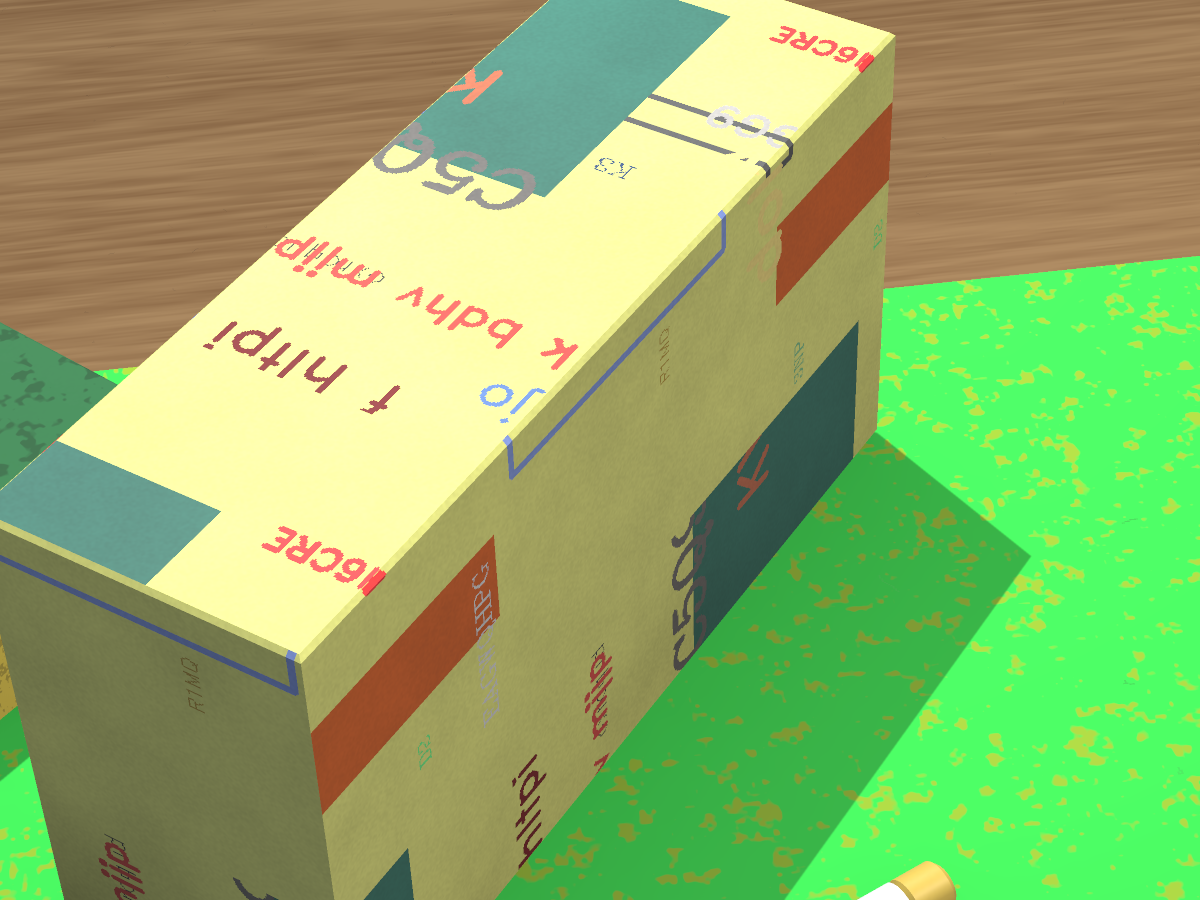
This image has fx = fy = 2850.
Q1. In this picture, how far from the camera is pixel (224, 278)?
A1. 212.6 cm.

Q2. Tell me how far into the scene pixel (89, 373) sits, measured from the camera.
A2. 52.1 cm.

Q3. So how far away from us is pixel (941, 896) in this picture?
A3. 46.7 cm.

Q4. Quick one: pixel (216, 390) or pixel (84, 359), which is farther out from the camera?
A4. Pixel (84, 359).

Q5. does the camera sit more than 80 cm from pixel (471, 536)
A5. No.

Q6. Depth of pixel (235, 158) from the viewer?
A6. 223.9 cm.

